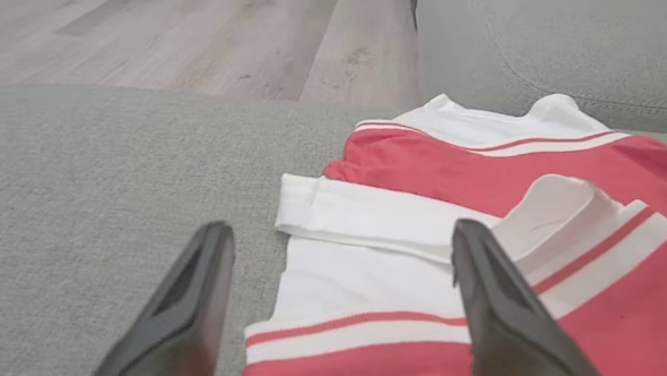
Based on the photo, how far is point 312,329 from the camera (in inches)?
6.25

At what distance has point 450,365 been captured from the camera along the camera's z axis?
147mm

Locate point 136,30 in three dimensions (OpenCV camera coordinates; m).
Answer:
(-0.551, -0.441, 1.551)

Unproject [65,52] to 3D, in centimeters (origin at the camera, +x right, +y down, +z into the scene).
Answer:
(-67.0, -33.8, 138.2)

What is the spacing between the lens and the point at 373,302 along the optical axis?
0.569ft

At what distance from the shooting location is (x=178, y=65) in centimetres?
135.9

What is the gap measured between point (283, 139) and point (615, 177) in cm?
17.2

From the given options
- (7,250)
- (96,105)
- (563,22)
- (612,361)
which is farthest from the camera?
(563,22)

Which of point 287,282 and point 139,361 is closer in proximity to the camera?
point 139,361

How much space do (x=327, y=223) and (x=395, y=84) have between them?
1175mm

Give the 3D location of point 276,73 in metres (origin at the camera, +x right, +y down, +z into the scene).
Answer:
(-0.139, -0.280, 1.355)

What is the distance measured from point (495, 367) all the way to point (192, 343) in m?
0.045

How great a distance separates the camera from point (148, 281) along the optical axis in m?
0.204

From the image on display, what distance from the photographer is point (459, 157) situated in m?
0.276

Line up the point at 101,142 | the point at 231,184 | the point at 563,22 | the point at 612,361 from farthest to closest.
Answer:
1. the point at 563,22
2. the point at 101,142
3. the point at 231,184
4. the point at 612,361

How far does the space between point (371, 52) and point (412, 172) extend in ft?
4.350

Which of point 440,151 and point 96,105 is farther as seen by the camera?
point 96,105

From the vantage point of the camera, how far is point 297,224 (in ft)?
0.723

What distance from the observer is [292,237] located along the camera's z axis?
0.221 meters

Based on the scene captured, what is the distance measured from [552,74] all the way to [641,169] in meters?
0.288

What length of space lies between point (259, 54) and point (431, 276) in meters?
1.338

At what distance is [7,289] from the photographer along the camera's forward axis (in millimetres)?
200
